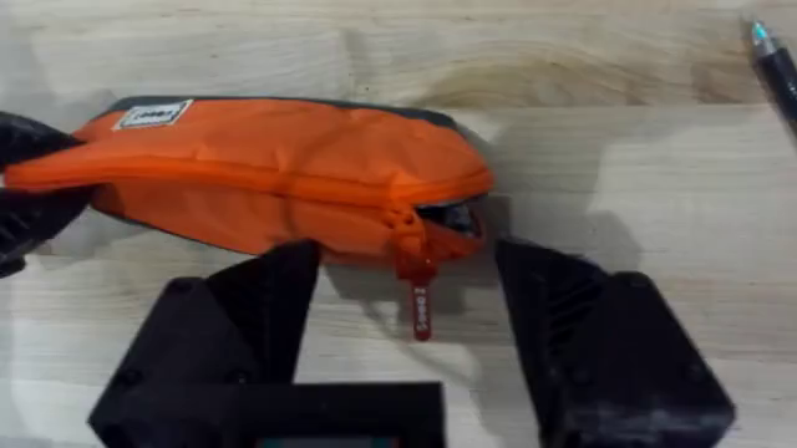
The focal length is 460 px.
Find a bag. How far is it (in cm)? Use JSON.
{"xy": [244, 173], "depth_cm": 17.3}
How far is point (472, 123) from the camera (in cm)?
25.1
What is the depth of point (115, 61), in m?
0.278
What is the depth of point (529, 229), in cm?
25.5
